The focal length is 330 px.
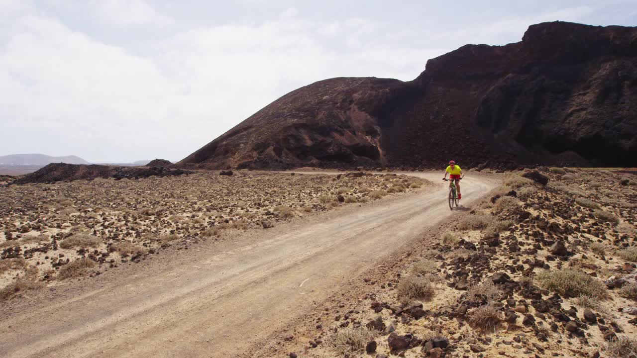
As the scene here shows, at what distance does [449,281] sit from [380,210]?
33.3ft

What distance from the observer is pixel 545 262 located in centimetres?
759

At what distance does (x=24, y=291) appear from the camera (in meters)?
7.89

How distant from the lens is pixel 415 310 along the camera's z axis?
583cm

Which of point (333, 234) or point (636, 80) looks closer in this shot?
point (333, 234)

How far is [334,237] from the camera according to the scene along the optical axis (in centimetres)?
1200

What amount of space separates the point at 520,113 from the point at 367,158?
26.4 metres

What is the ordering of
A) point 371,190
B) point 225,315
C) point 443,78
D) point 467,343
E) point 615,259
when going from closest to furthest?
1. point 467,343
2. point 225,315
3. point 615,259
4. point 371,190
5. point 443,78

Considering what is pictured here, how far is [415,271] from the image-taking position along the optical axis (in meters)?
7.83

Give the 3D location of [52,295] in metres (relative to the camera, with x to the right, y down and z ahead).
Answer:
(-6.30, 2.75, 7.77)

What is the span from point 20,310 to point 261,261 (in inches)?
214

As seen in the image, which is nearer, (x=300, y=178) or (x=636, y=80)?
(x=300, y=178)

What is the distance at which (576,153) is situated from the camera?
46219 mm

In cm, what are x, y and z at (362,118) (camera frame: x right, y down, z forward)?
(912, -1262, 6812)

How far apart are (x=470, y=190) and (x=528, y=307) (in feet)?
60.6

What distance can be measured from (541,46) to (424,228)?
210 feet

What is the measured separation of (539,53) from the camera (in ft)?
194

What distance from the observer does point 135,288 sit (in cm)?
804

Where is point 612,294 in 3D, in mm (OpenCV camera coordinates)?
(5363, 2112, 6004)

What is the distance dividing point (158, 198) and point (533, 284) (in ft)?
77.2

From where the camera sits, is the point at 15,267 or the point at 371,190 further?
the point at 371,190

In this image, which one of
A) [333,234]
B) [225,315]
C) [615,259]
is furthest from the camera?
[333,234]

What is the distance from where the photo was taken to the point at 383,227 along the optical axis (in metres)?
13.1
